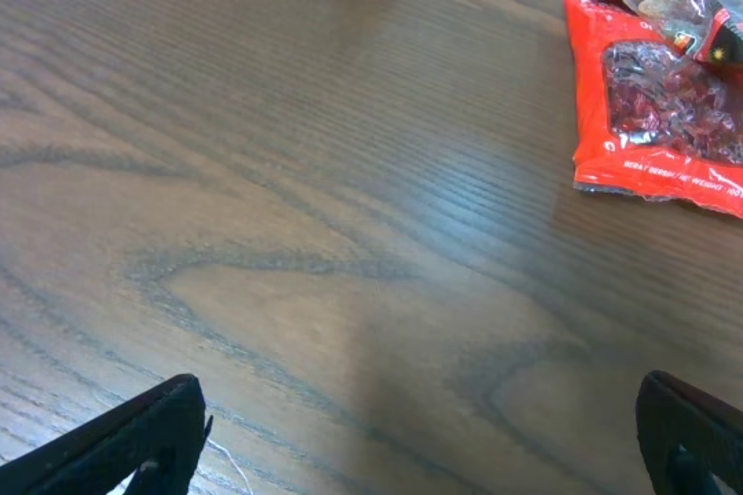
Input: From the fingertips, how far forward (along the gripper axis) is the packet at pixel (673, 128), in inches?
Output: 5.5 inches
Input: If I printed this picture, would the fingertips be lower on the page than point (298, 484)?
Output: no
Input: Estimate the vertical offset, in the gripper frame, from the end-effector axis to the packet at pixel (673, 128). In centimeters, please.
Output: 3.5 centimeters up
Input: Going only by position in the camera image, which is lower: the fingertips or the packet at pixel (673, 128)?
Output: the fingertips
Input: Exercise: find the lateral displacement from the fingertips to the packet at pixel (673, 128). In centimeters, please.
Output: 12.0 centimeters right
